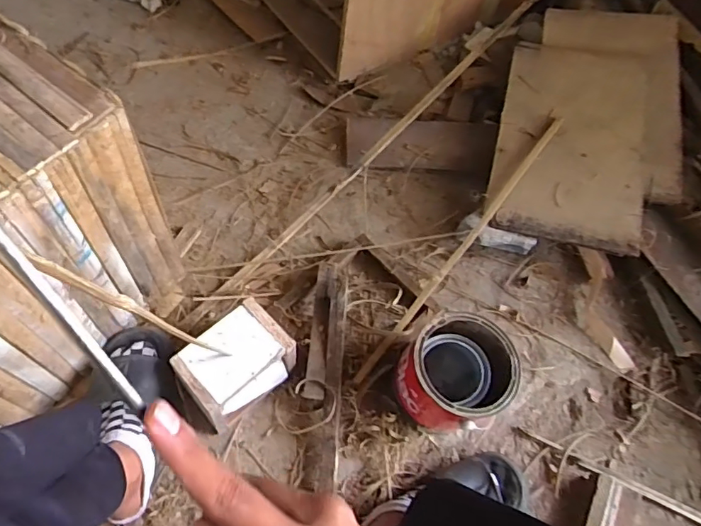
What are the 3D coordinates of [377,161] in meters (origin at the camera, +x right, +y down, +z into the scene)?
(0.056, -0.216, 1.117)

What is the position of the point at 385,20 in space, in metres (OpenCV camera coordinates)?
(0.073, -0.521, 1.125)

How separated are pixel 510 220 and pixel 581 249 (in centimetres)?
14.7

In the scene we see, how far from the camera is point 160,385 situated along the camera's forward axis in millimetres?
747

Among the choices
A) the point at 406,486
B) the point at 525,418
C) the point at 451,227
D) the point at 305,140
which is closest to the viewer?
the point at 406,486

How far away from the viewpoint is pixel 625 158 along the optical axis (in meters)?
1.001

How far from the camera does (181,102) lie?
1.161 meters

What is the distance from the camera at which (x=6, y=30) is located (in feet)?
1.874

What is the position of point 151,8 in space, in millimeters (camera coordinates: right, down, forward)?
(-516, -658, 1301)

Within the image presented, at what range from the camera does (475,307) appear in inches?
37.86

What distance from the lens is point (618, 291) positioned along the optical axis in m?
1.003

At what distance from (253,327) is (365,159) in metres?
0.460

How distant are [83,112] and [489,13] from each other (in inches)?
42.13

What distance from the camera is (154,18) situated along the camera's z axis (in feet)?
4.211

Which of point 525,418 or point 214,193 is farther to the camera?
point 214,193

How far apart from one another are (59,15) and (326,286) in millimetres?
1043

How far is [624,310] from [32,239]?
96.0cm

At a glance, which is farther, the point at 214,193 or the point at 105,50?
the point at 105,50

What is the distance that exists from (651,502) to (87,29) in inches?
60.18

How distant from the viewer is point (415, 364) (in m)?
0.744

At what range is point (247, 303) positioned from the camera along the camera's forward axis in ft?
2.589

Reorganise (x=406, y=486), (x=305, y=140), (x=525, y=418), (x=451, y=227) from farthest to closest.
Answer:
(x=305, y=140) → (x=451, y=227) → (x=525, y=418) → (x=406, y=486)

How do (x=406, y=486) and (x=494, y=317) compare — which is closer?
(x=406, y=486)
